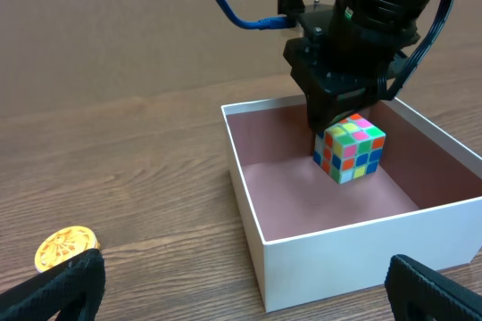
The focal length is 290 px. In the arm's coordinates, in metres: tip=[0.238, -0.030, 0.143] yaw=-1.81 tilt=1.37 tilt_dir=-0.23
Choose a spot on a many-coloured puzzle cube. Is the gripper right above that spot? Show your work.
Many-coloured puzzle cube: pixel (350, 146)
Spot straight below the gripper: below the image
Error right in the image ≈ 0.106 m
Error up in the image ≈ 0.205 m
Image right, in the arm's axes = (cos(yaw), sin(yaw)) = (cos(-1.81), sin(-1.81)) = (-0.237, -0.972)
Image up, in the arm's axes = (-sin(yaw), cos(yaw)) = (0.972, -0.237)
Move = error right · image right + error up · image up = 0.106 · (-0.237, -0.972) + 0.205 · (0.972, -0.237) = (0.174, -0.152) m
New position = tip + move = (0.238, -0.030) + (0.174, -0.152) = (0.412, -0.182) m
Distance to move = √(0.174² + (-0.152)²) = 0.231 m
Lined up (within 0.02 m)? 0.231 ≥ 0.02, so no
